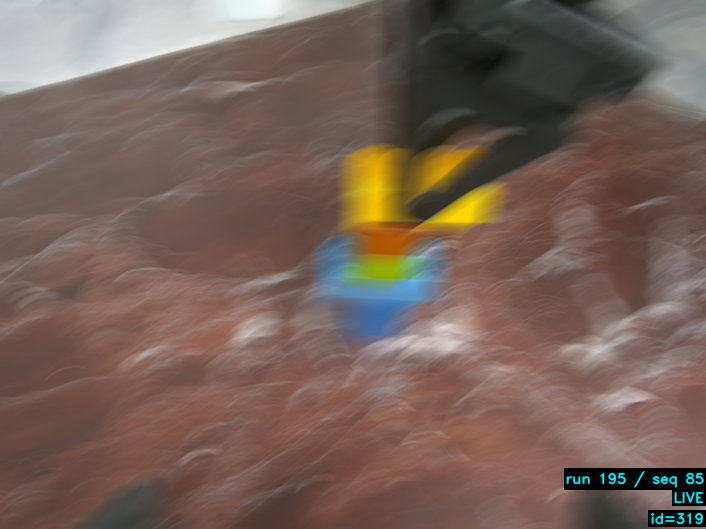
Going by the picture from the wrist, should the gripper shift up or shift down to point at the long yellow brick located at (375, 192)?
Up.

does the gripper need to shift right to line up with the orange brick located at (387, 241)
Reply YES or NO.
YES.

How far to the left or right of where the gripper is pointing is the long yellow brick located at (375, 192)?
Right by 0.5 cm.

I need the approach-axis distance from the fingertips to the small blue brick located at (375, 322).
16.8 cm.

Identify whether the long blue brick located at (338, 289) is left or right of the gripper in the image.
Left.

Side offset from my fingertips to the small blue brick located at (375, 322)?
Right by 0.6 cm.

